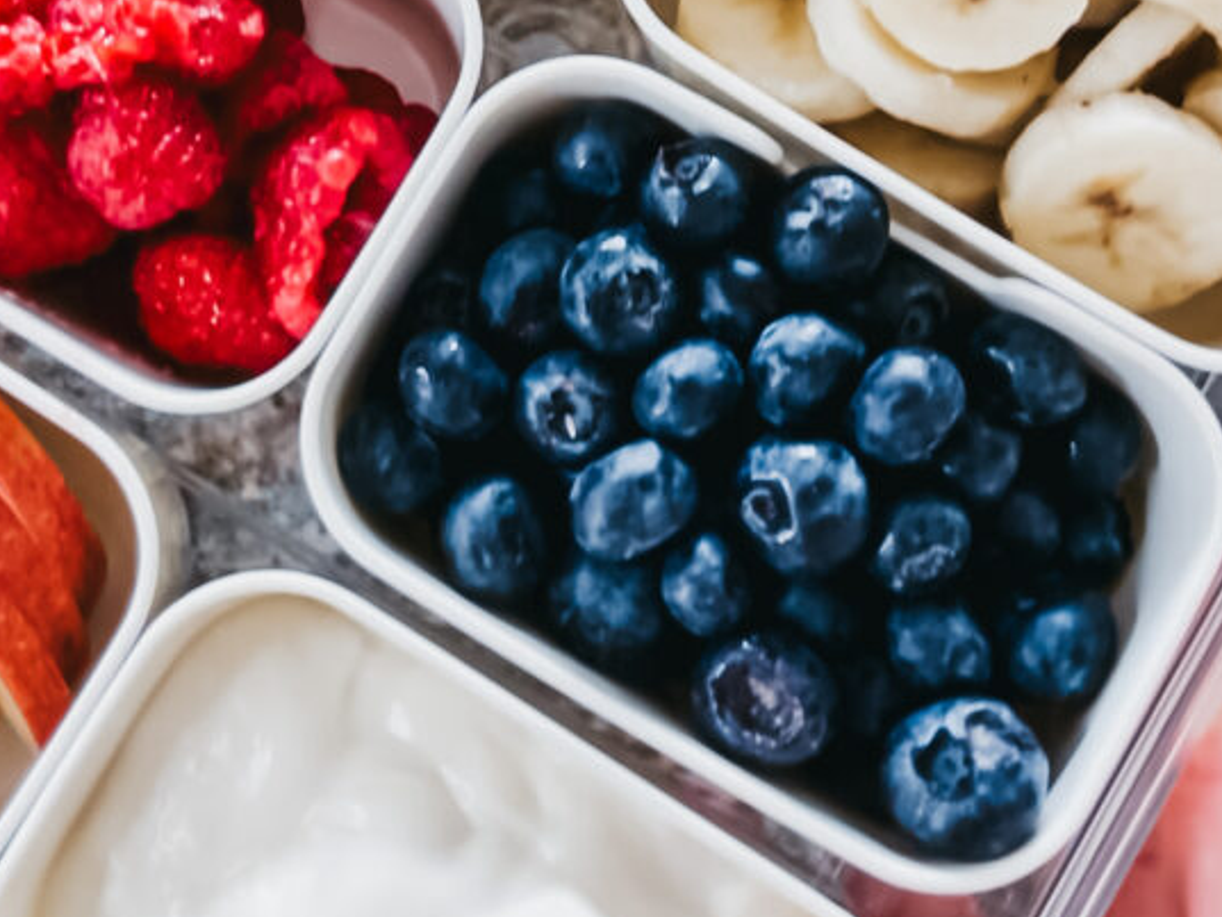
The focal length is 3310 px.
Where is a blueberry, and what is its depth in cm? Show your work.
Pixel: (965, 779)
Edge pixels: (888, 745), (1041, 811)
Size in the image = √((1041 - 888)² + (811 - 745)²) = 167 px
Actual size ≈ 1.6 cm
Distance from the camera = focal length × actual size / size in the image = 3310 × 1.6 / 167 = 31.7 cm
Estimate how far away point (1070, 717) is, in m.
0.34
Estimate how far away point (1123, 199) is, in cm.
34.5
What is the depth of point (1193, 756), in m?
0.35
